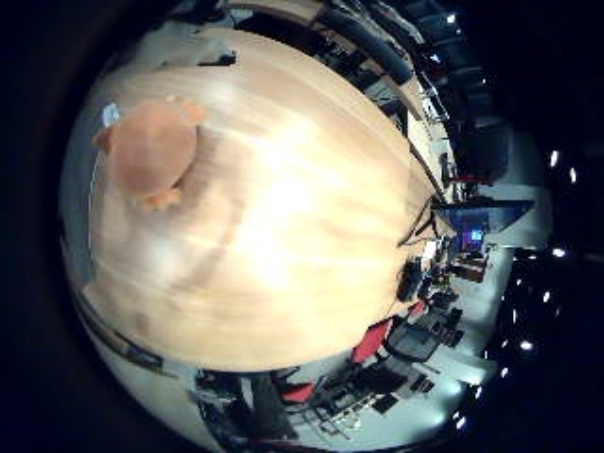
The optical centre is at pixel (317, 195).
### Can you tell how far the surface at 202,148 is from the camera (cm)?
15.6cm

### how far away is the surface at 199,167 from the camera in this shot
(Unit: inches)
6.1in

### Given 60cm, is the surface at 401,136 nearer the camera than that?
yes

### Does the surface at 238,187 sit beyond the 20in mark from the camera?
no

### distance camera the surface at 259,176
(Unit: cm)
20.0cm

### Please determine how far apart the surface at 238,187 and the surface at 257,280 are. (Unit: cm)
14.7cm

